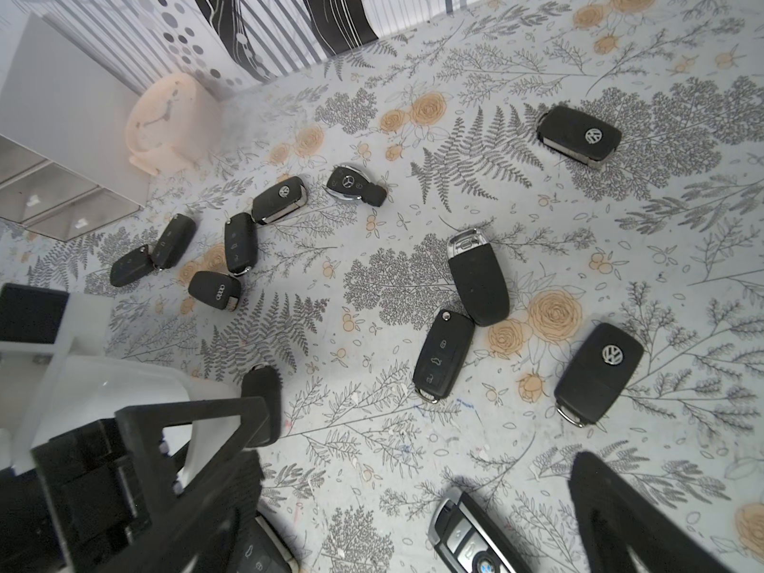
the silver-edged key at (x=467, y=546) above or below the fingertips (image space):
below
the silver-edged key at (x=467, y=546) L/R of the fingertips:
right
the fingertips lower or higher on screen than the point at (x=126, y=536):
higher
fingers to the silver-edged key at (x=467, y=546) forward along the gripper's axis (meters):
0.06
